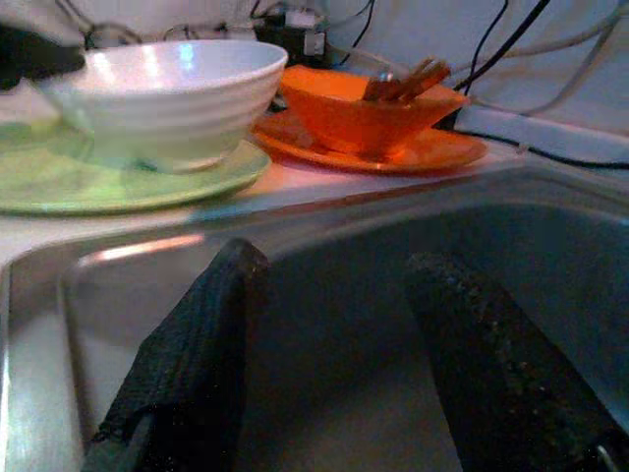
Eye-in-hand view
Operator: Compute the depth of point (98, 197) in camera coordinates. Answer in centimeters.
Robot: I'd estimate 22.5 cm.
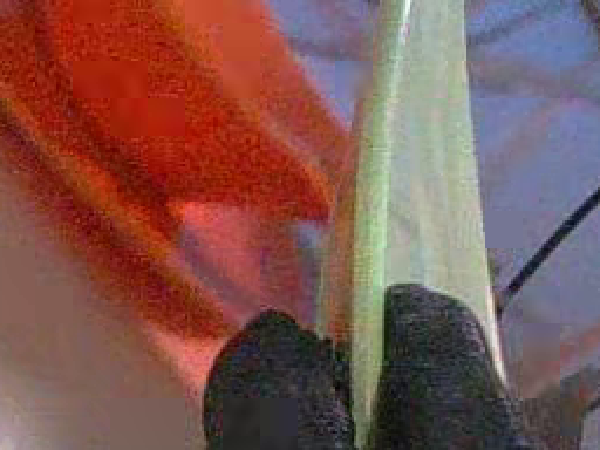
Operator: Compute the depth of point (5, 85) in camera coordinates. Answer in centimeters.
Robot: I'd estimate 25.1 cm.
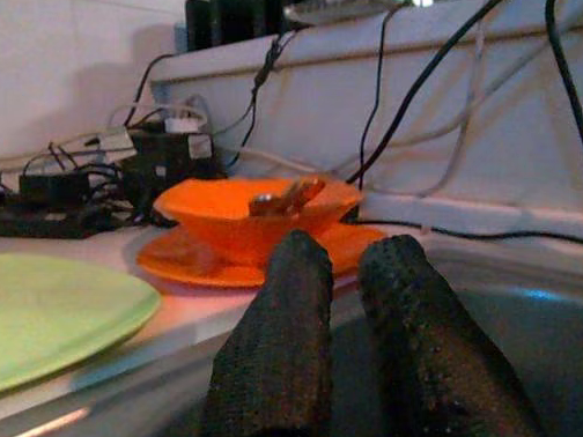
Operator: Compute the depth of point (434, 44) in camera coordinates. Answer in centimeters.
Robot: I'd estimate 44.8 cm.
